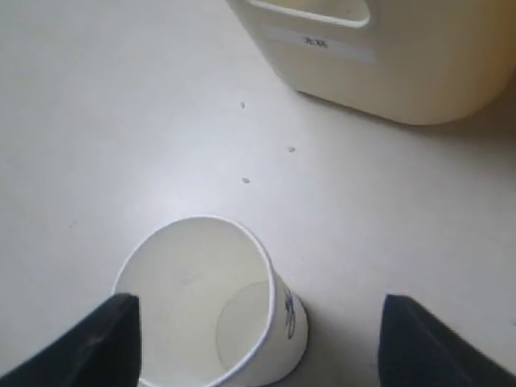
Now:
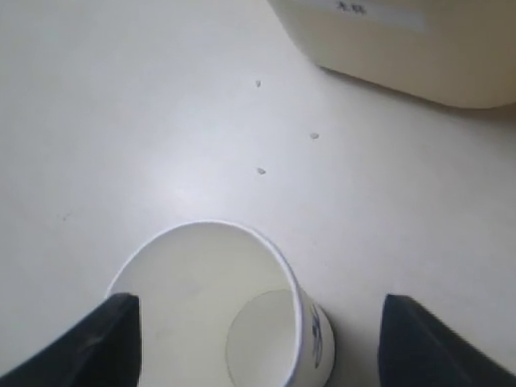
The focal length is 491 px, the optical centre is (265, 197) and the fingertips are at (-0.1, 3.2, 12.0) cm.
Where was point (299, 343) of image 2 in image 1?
[272, 312]
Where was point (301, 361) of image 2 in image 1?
[274, 327]
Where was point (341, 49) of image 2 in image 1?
[313, 76]
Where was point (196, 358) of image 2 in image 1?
[189, 339]
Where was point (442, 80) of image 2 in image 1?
[395, 101]
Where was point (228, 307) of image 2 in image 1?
[217, 297]
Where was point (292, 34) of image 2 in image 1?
[271, 63]
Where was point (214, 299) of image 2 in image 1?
[205, 289]
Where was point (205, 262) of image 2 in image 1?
[197, 254]
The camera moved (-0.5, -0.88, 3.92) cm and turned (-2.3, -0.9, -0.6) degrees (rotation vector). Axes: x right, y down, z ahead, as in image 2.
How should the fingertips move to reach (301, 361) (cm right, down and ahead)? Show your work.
In image 1: (274, 327)
Lens distortion: small
Without the rotation = (274, 327) rotated by (2.3, 0.9, 0.6) degrees = (280, 306)
Shift in y = 306 - 361 = -55 px
Pixels from centre = 306 - 197 = 109 px
Depth = (focal length * move down - pixels from centre * move ahead) / shift = (491 * (-0.88) - 109 * 3.92) / (-55) = (-432.08 - 427.28) / (-55) = -859.36 / (-55) = 15.6 cm
Right of the camera = (x - centre x) * depth / focal length = (301 - 265) * 15.6 / 491 = 1.1 cm
Down from the camera = (y - centre y) * depth / focal length = (361 - 197) * 15.6 / 491 = 5.2 cm
From the fingertips = (right, down, depth) - fingertips = (1.1, 5.2, 15.6) - (-0.1, 3.2, 12.0) = (1.2, 2.0, 3.6) cm
Between the fingers? no
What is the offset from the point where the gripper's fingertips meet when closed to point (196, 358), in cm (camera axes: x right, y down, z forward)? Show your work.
In image 1: (189, 339)
Lens distortion: small
Without the rotation = (189, 339) rotated by (2.3, 0.9, 0.6) degrees = (196, 317)
Shift in y = 317 - 358 = -41 px
Pixels from centre = 317 - 197 = 120 px
Depth = (focal length * move down - pixels from centre * move ahead) / shift = (491 * (-0.88) - 120 * 3.92) / (-41) = (-432.08 - 470.4) / (-41) = -902.48 / (-41) = 22.0 cm
Right of the camera = (x - centre x) * depth / focal length = (196 - 265) * 22.0 / 491 = -3.1 cm
Down from the camera = (y - centre y) * depth / focal length = (358 - 197) * 22.0 / 491 = 7.2 cm
From the fingertips = (right, down, depth) - fingertips = (-3.1, 7.2, 22.0) - (-0.1, 3.2, 12.0) = (-3.0, 4.0, 10.0) cm
Between the fingers? no
